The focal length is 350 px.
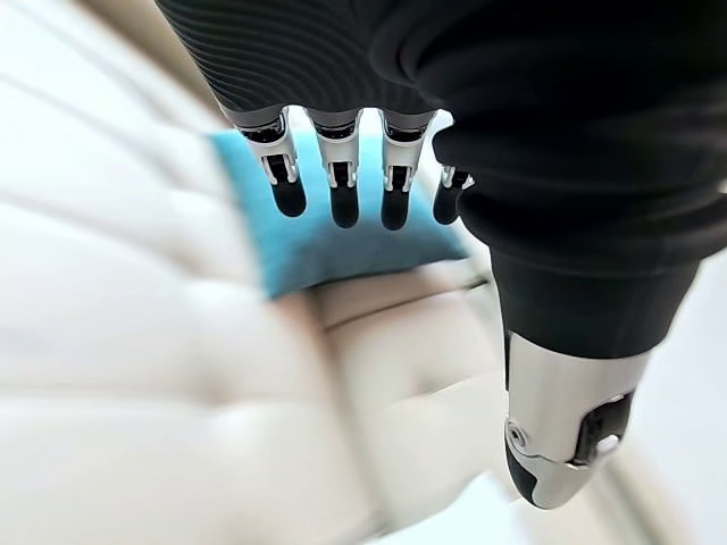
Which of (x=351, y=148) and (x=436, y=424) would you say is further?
(x=436, y=424)

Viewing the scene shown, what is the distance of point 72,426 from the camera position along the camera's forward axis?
24.3 centimetres

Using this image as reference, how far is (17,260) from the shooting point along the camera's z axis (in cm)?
26.7

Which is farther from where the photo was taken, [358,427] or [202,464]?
[358,427]

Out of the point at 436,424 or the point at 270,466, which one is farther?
the point at 436,424

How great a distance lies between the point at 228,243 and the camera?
50.2cm

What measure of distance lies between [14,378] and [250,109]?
0.870 ft

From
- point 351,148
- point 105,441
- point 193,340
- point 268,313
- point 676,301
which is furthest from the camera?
point 268,313

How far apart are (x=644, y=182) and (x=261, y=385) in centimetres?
42.5

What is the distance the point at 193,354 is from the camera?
361 millimetres

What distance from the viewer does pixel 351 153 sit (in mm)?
152

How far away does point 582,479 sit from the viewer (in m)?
0.100

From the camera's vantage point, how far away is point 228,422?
14.02 inches

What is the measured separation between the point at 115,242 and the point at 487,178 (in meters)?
0.393

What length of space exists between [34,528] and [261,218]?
0.447 meters

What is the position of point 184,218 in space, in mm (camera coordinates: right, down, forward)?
(-238, -95, 456)

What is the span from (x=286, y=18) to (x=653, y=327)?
87 millimetres

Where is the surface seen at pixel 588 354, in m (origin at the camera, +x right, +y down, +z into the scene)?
(0.047, 0.013, 0.077)

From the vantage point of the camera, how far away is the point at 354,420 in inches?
22.22

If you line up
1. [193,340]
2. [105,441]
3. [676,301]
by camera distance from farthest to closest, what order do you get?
1. [193,340]
2. [105,441]
3. [676,301]

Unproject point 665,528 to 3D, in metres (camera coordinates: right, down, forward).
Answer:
(0.431, 0.347, 0.518)

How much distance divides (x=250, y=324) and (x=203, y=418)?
14.4 centimetres

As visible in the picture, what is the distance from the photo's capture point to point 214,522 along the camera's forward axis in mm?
294
